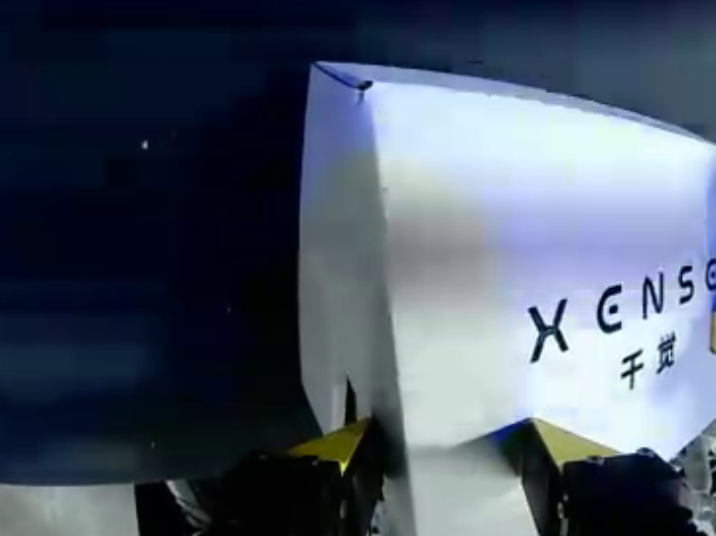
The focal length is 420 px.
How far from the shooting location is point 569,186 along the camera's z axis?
0.322 feet

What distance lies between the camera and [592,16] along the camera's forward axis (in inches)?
5.15

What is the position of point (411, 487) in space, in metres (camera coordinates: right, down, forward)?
(0.010, 0.052, 0.089)

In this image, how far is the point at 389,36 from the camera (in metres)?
0.121

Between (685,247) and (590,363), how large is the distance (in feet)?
0.223

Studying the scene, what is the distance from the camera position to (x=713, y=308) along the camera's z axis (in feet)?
0.436

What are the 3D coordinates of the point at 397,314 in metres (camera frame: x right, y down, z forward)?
(0.008, 0.010, 0.086)

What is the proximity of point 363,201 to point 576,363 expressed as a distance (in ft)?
0.241

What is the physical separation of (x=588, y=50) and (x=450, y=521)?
0.183 metres

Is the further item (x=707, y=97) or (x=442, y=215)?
(x=707, y=97)

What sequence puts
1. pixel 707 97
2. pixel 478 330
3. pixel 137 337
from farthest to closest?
pixel 707 97 > pixel 137 337 > pixel 478 330

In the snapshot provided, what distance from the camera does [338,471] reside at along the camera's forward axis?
8.0 centimetres

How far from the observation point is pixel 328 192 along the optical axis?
0.352ft

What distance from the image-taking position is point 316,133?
11.2cm

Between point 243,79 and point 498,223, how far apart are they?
0.087 m

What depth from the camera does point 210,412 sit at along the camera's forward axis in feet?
0.608

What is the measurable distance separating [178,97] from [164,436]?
6.22 inches

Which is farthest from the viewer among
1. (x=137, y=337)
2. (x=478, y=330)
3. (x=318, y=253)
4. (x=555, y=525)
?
(x=137, y=337)

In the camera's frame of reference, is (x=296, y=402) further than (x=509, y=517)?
Yes

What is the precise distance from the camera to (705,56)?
15.6 cm

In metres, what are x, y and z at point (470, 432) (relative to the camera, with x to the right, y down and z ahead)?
(0.026, 0.040, 0.092)

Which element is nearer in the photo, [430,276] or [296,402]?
[430,276]

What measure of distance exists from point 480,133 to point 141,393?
17.2 centimetres
